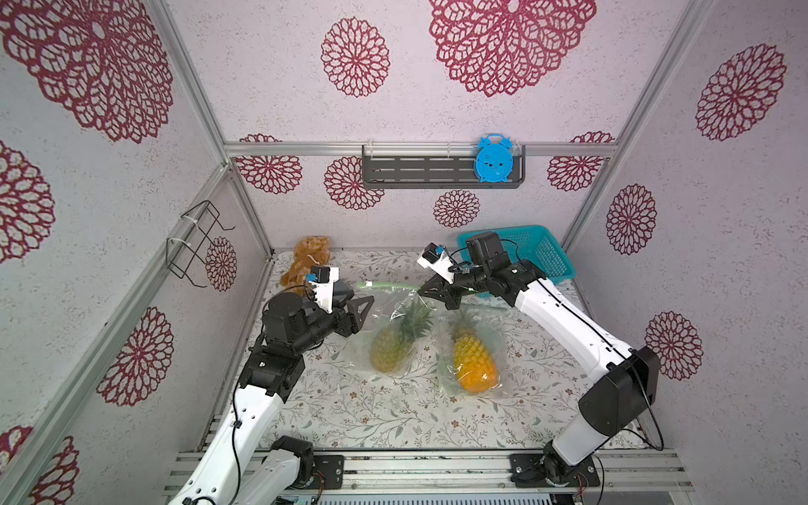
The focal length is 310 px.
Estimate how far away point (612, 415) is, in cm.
45.2
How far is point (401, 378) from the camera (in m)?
0.911
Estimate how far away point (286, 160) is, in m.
0.991
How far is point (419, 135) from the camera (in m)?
0.936
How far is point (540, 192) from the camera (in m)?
1.096
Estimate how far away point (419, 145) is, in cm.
93.6
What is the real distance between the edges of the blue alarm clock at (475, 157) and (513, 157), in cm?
10.8
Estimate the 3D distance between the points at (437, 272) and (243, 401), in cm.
42.2
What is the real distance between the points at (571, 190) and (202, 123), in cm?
116.8
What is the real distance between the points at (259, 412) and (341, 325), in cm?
20.6
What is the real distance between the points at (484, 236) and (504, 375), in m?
0.498
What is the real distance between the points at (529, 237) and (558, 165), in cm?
27.4
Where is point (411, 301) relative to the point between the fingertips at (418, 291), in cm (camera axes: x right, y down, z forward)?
-1.8, 2.4, -1.0
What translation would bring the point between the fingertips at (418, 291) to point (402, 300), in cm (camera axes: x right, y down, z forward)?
-3.8, 2.0, -1.4
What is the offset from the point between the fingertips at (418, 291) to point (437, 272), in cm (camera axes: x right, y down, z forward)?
3.5, -4.5, -8.8
